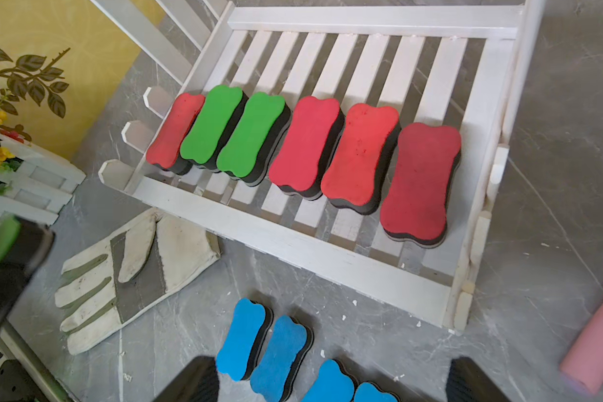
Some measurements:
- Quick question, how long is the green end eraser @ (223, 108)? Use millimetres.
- 71 mm
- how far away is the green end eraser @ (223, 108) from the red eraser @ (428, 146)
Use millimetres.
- 176 mm
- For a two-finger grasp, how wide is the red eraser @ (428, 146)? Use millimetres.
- 33 mm
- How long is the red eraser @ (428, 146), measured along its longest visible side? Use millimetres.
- 70 mm
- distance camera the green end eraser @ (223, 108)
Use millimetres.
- 285 mm
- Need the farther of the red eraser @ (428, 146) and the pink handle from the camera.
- the pink handle
